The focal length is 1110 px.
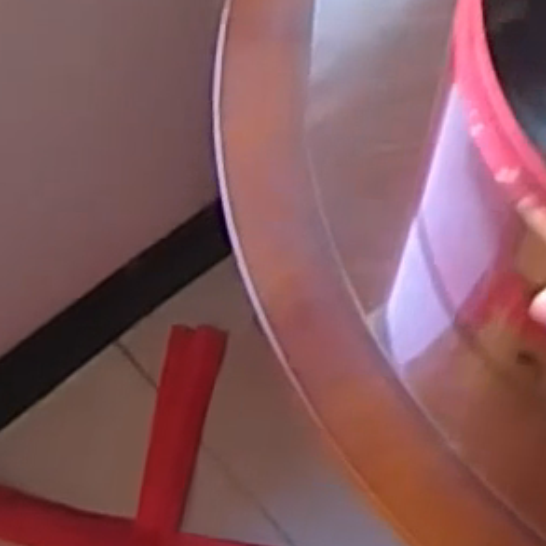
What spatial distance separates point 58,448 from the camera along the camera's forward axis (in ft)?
3.375

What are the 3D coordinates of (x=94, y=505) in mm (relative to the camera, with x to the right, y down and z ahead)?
(-165, 215, 1008)

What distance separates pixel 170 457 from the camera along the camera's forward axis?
1.036 m

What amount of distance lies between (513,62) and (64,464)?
2.241 ft

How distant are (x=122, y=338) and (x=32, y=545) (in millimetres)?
216

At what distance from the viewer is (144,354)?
1.074m

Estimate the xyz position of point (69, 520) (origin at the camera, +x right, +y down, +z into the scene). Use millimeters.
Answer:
(-186, 227, 1001)

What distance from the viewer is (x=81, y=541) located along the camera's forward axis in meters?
0.991

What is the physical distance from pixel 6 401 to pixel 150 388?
0.135m

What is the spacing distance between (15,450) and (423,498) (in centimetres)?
68.0

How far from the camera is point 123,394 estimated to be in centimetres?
105.5

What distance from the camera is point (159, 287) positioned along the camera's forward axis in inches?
42.36

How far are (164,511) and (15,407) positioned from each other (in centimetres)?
17.3

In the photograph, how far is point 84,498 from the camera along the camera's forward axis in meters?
1.009

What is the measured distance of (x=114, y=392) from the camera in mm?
1056

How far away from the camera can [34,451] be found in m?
1.026

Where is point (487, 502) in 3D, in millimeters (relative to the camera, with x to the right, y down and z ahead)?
(82, 88, 424)
